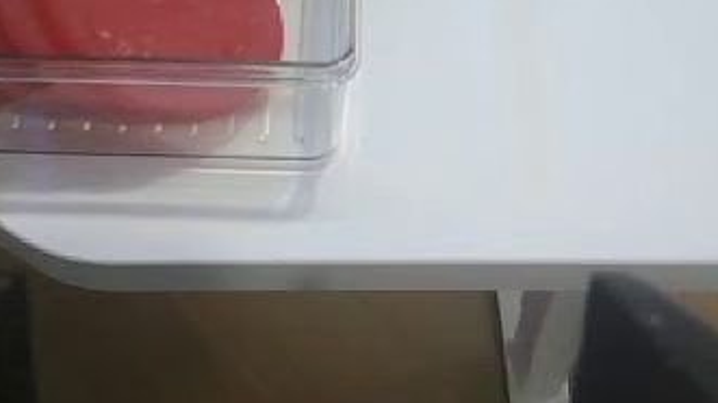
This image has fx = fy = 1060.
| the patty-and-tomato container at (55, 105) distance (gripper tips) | 0.193 m. |
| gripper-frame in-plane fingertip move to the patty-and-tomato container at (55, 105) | 0.070 m left, 0.035 m down. |
